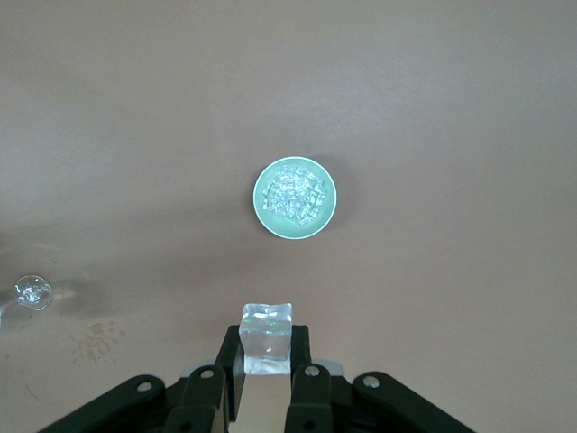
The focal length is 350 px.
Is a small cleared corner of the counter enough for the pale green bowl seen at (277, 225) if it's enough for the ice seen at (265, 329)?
No

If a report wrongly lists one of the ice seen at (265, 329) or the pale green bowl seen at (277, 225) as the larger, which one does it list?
The ice

